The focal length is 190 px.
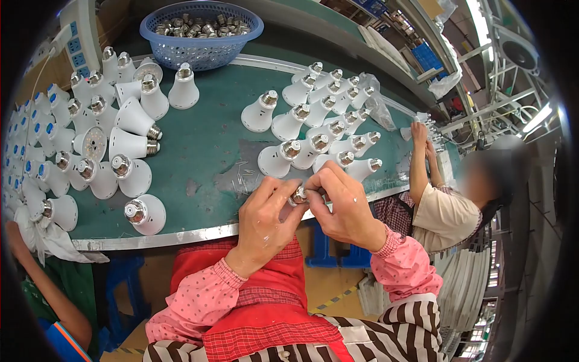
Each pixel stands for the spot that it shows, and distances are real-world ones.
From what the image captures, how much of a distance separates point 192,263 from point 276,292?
0.20 meters

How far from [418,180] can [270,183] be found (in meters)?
0.52

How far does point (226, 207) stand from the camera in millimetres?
302

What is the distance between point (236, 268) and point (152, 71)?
0.39 metres

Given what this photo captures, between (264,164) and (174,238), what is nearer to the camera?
(174,238)

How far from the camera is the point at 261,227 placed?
0.24 m

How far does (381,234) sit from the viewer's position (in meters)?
0.24

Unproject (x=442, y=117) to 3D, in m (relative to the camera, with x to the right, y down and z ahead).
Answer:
(2.217, -0.947, 1.774)

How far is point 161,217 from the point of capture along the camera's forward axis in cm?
24.1

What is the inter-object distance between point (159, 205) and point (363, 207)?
0.30 metres

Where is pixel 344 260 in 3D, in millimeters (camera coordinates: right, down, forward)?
(329, 430, 942)

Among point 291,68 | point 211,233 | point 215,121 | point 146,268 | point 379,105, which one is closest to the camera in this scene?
point 211,233

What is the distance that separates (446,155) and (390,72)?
0.77 m

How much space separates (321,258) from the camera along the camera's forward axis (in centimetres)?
108.5

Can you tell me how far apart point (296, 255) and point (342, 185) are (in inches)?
13.89

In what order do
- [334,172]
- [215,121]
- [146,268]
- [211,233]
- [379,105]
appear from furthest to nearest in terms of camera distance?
1. [146,268]
2. [379,105]
3. [215,121]
4. [211,233]
5. [334,172]

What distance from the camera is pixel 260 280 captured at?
387 mm

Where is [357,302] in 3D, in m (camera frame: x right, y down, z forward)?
(0.646, 1.069, 1.331)

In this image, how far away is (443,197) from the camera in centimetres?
43.8

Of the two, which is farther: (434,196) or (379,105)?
(379,105)

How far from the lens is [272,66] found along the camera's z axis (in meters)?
0.42

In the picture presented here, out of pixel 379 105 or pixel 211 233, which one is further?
pixel 379 105

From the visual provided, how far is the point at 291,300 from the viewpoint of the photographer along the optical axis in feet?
1.23
